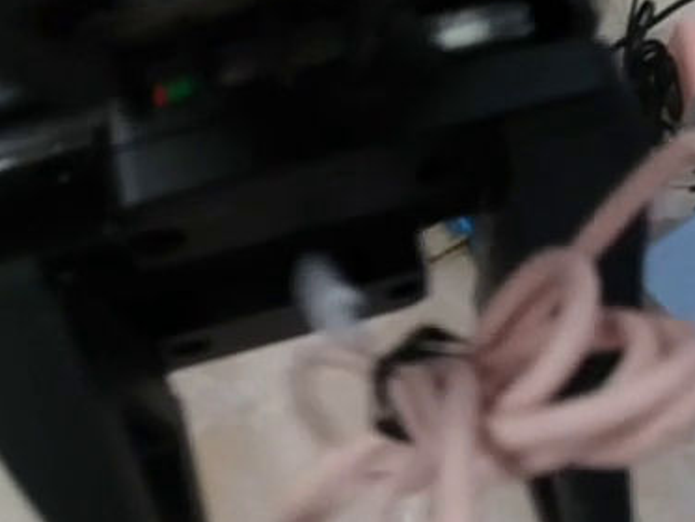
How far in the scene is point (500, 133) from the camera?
0.397ft

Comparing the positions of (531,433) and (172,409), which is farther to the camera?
(172,409)

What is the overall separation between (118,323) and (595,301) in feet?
0.236

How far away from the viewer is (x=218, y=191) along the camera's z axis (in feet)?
0.390

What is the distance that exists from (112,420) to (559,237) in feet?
0.204

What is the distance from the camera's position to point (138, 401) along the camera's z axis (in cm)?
13.8

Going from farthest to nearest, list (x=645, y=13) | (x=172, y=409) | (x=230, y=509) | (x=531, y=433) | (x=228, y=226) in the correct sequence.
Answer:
(x=645, y=13) > (x=230, y=509) > (x=172, y=409) > (x=228, y=226) > (x=531, y=433)

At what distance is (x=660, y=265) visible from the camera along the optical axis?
1.027ft

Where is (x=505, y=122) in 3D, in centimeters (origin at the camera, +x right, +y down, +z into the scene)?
(2.0, -1.8, 11.9)

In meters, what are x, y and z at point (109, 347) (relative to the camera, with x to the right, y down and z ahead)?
(-0.034, 0.012, 0.133)

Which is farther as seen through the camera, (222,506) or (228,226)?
(222,506)

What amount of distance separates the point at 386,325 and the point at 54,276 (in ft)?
0.695

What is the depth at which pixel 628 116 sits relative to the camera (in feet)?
0.392

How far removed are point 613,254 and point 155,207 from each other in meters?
0.058

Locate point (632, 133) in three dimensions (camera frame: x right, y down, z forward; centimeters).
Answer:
(3.7, -1.7, 11.9)

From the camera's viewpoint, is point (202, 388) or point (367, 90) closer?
point (367, 90)

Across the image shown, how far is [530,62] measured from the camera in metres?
0.122

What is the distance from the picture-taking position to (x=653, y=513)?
0.293 meters

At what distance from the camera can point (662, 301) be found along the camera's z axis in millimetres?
307

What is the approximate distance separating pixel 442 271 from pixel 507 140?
0.731 feet

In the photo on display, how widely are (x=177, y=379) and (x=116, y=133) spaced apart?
7.94 inches

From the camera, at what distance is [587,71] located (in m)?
0.121

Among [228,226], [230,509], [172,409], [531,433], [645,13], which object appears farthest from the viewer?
[645,13]
